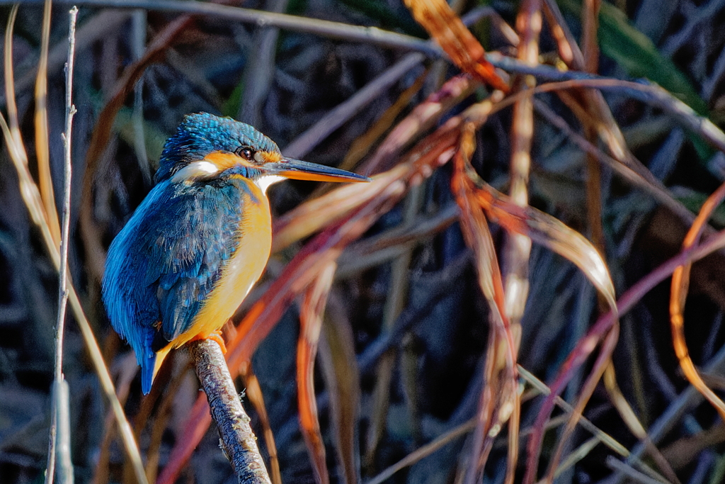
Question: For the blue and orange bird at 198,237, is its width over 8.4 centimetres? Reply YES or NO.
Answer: NO.

